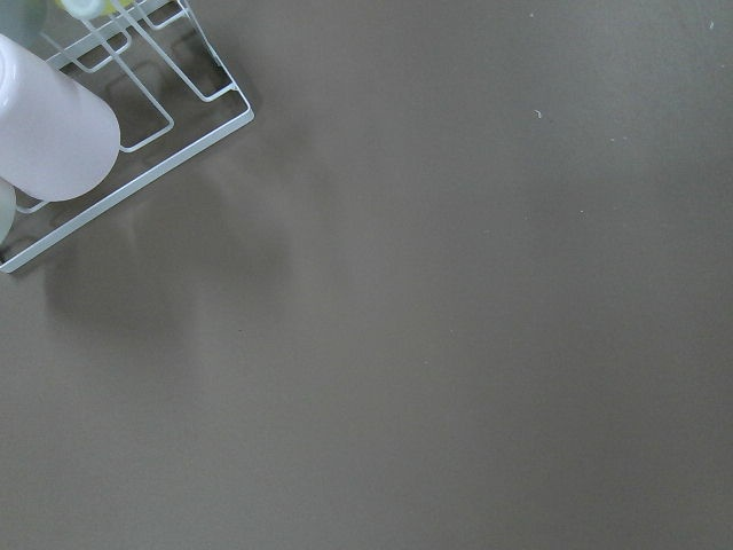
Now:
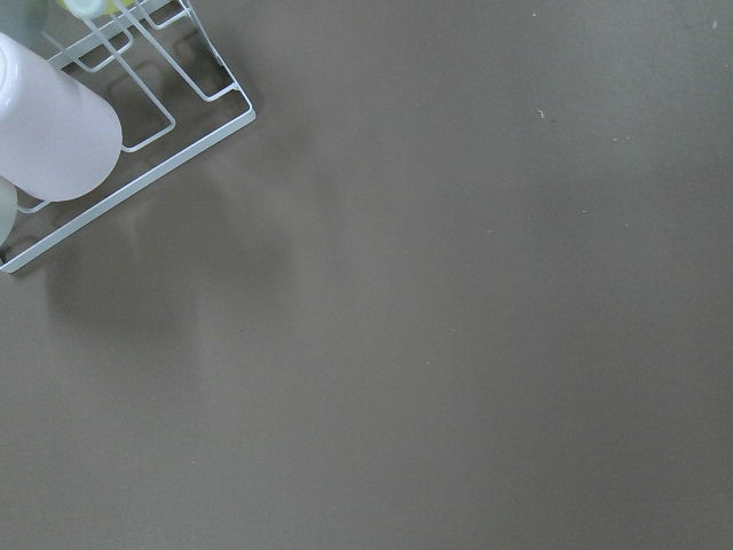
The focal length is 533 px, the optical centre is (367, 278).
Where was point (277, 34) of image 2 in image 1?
[276, 35]
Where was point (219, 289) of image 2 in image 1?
[217, 289]
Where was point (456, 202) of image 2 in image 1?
[454, 202]
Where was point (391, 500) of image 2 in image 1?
[388, 499]
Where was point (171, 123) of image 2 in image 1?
[169, 123]
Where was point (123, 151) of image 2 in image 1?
[121, 151]
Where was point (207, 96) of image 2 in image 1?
[206, 97]
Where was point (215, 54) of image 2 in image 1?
[214, 55]
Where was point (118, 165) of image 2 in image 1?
[116, 165]
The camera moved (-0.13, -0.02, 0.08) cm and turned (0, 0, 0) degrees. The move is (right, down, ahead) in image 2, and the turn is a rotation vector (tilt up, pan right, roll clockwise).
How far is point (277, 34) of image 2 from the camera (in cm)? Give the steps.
Match in image 1: (276, 35)
Lens distortion: small
Corrected for the turn = (276, 35) rotated by (0, 0, 0) degrees = (276, 35)
Parallax in x = 276 − 277 = -1 px, too small to triangulate
Estimated depth ≈ 43.4 cm
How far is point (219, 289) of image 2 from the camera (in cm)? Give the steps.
Match in image 1: (217, 289)
Lens distortion: small
Corrected for the turn = (217, 289) rotated by (0, 0, 0) degrees = (217, 289)
Parallax in x = 217 − 219 = -2 px, too small to triangulate
Estimated depth ≈ 40.4 cm
